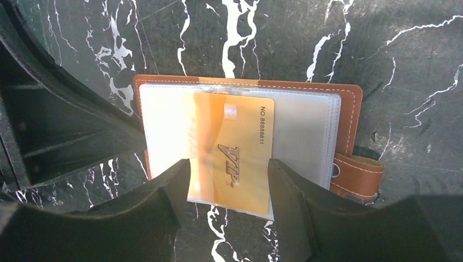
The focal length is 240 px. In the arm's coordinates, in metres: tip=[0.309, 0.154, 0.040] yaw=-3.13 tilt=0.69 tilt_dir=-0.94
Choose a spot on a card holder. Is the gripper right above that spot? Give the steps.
Card holder: at (356, 178)
Spot straight below the gripper: (228, 153)
Error right in the picture ≈ 0.078 m
Error up in the picture ≈ -0.001 m
Picture right, in the arm's axes = (cos(yaw), sin(yaw)) = (cos(-3.13), sin(-3.13)) = (-1.000, -0.012)
Picture up, in the arm's axes = (-sin(yaw), cos(yaw)) = (0.012, -1.000)
Move = error right * picture right + error up * picture up = 0.078 * (-1.000, -0.012) + (-0.001) * (0.012, -1.000) = (-0.078, 0.000) m
Target = tip + move = (0.309, 0.154) + (-0.078, 0.000) = (0.231, 0.154) m
Distance to move = sqrt((-0.078)^2 + 0.000^2) = 0.078 m
Lined up (within 0.02 m)? 0.078 >= 0.02, so no
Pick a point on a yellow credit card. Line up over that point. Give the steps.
Yellow credit card: at (233, 117)
Spot straight below the gripper: (228, 153)
Error right in the picture ≈ 0.004 m
Error up in the picture ≈ 0.026 m
Picture right, in the arm's axes = (cos(yaw), sin(yaw)) = (cos(-3.13), sin(-3.13)) = (-1.000, -0.012)
Picture up, in the arm's axes = (-sin(yaw), cos(yaw)) = (0.012, -1.000)
Move = error right * picture right + error up * picture up = 0.004 * (-1.000, -0.012) + 0.026 * (0.012, -1.000) = (-0.004, -0.026) m
Target = tip + move = (0.309, 0.154) + (-0.004, -0.026) = (0.305, 0.128) m
Distance to move = sqrt((-0.004)^2 + (-0.026)^2) = 0.026 m
Lined up to begin with (within 0.02 m)? 0.026 >= 0.02, so no
